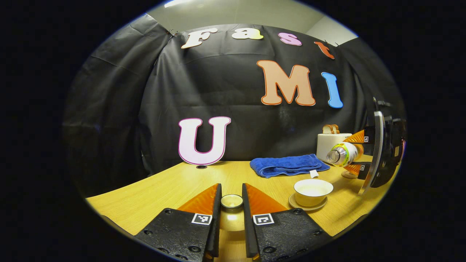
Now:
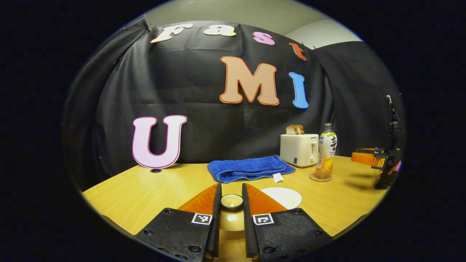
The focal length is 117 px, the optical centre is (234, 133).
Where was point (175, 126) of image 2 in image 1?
[220, 126]
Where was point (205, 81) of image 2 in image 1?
[245, 85]
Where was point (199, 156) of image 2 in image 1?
[243, 154]
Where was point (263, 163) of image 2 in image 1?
[301, 161]
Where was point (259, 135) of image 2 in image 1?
[298, 135]
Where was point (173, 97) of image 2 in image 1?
[216, 100]
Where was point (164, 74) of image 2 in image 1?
[204, 79]
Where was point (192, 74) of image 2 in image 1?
[232, 78]
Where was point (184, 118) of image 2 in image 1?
[228, 119]
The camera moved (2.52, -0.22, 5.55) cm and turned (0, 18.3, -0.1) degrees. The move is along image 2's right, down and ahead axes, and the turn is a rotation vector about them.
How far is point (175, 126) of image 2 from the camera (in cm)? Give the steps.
Match in image 1: (220, 126)
Lens distortion: too large to triangulate
Depth by eye ≈ 57.1 cm
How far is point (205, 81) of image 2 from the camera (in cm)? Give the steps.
Match in image 1: (245, 85)
Lens distortion: too large to triangulate
Depth by eye ≈ 57.6 cm
